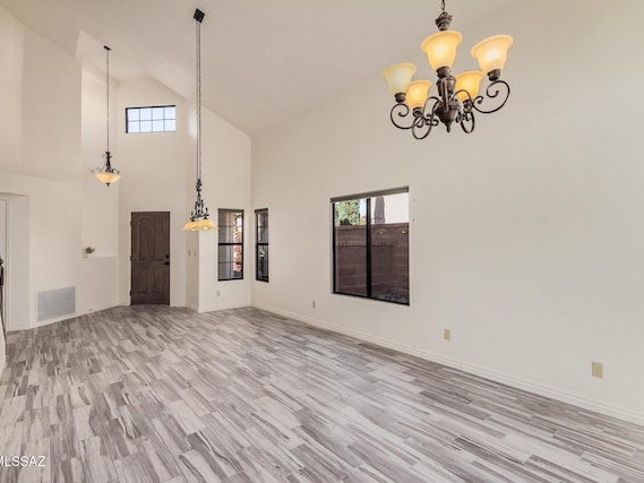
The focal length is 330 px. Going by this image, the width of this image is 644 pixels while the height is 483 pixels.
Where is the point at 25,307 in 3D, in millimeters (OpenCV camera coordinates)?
(-5056, 1120, 5363)

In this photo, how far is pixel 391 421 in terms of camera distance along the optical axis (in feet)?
8.92

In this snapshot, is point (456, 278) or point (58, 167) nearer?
point (456, 278)

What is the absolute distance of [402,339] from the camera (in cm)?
436

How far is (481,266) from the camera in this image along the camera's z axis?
3.59 metres

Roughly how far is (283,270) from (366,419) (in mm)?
3978

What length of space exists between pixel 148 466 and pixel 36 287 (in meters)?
5.17

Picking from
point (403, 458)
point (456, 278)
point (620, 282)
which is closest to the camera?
point (403, 458)

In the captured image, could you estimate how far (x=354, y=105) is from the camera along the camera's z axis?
4.96 meters

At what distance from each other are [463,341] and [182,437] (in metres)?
2.98

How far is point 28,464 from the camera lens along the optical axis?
2120 mm

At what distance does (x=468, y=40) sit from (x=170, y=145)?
248 inches

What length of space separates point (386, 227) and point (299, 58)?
271cm

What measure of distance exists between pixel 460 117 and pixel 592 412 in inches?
109

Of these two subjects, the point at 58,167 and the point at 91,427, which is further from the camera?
the point at 58,167

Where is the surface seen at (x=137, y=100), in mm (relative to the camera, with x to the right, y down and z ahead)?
(-4271, -3262, 7374)

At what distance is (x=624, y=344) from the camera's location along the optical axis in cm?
279

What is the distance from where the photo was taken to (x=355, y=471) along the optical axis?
2.13 m

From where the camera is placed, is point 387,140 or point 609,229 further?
point 387,140

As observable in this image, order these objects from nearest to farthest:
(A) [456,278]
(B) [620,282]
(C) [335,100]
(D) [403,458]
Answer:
(D) [403,458] < (B) [620,282] < (A) [456,278] < (C) [335,100]

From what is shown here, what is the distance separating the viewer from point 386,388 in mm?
3310

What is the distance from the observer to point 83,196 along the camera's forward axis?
6.52 metres

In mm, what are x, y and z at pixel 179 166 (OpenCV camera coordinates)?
(-3279, -1707, 7353)
